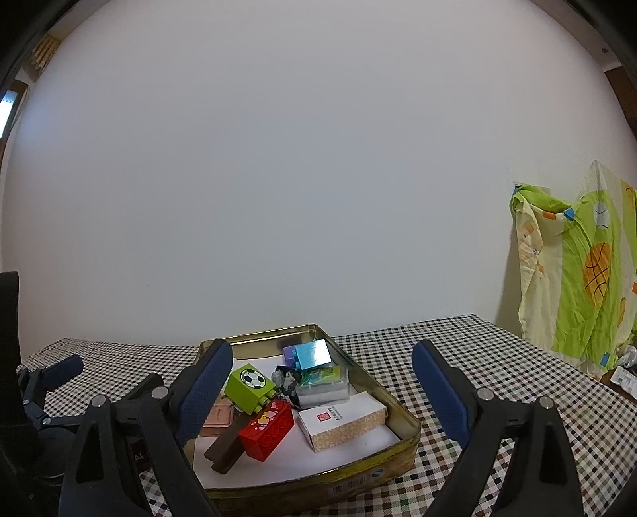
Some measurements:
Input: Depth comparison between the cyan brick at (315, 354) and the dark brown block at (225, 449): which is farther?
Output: My answer is the cyan brick.
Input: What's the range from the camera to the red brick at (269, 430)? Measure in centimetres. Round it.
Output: Roughly 18 centimetres.
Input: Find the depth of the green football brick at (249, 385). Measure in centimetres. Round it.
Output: Depth: 20 centimetres.
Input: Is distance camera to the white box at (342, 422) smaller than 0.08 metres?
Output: nope
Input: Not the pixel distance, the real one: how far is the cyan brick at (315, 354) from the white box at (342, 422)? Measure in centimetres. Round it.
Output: Just about 11 centimetres.
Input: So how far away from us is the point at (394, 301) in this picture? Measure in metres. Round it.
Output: Maybe 0.46 metres.
